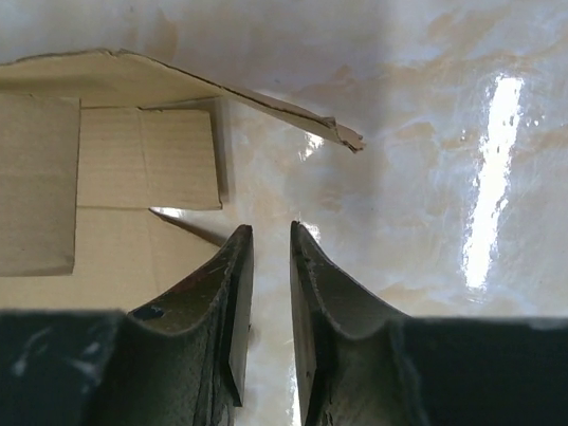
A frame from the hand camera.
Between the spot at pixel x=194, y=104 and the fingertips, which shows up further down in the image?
the fingertips
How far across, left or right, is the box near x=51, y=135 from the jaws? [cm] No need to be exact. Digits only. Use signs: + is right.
-5
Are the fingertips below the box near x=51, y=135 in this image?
yes
